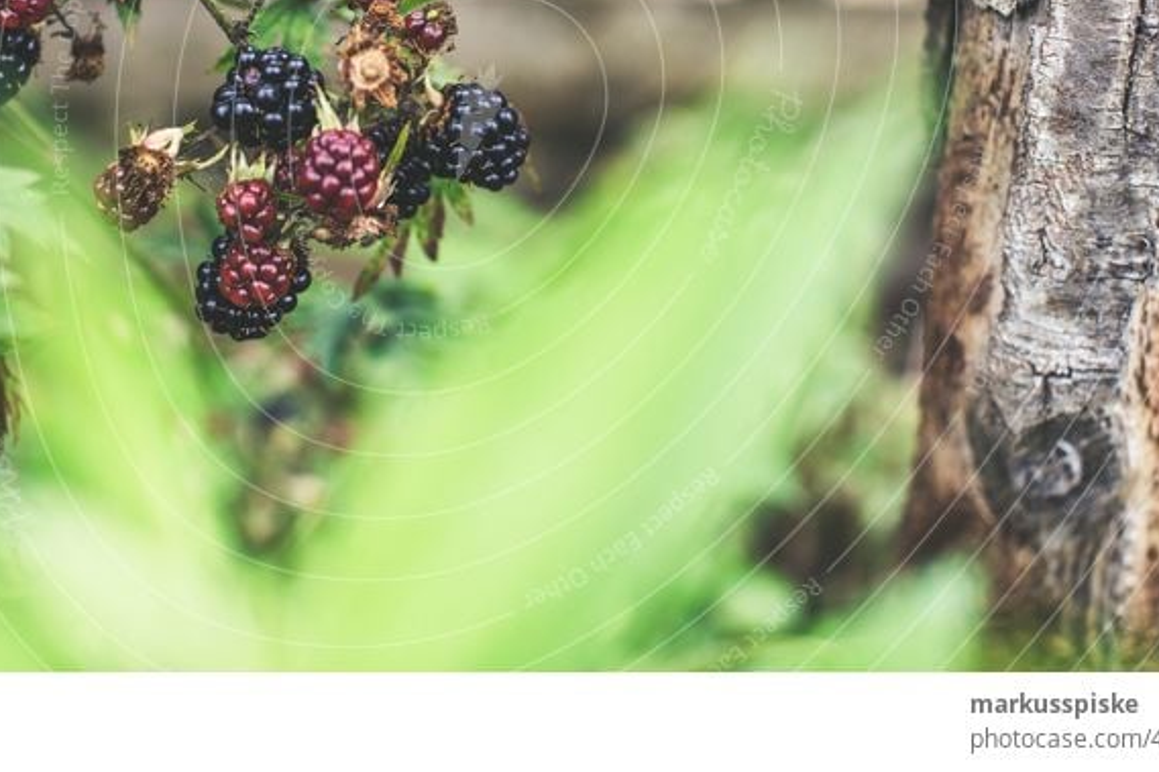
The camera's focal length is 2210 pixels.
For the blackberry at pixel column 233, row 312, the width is 2 cm.
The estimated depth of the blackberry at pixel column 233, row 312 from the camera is 43 cm.
